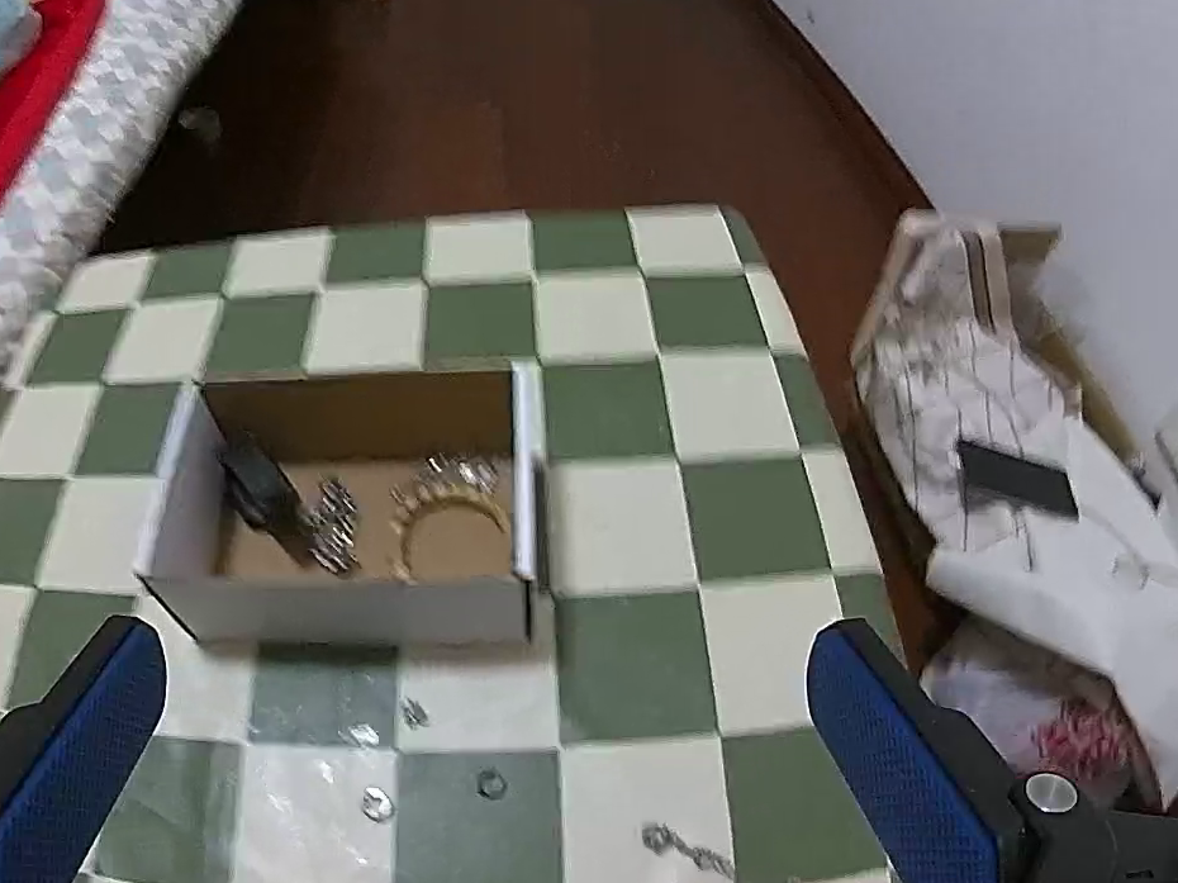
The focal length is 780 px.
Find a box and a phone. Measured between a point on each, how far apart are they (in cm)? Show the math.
Box: pixel (493, 601), depth ≈ 33.7 cm
Phone: pixel (1000, 475), depth ≈ 67.5 cm
Offset across the image ≈ 52.5 cm
Depth offset = 67.5 - 33.7 = 33.8 cm
Distance = sqrt(offset across the image^2 + depth offset^2) = sqrt(52.5^2 + 33.8^2) = 62.4 cm
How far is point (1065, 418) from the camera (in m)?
0.725
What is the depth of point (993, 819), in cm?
5.9
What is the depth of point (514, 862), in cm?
30.5
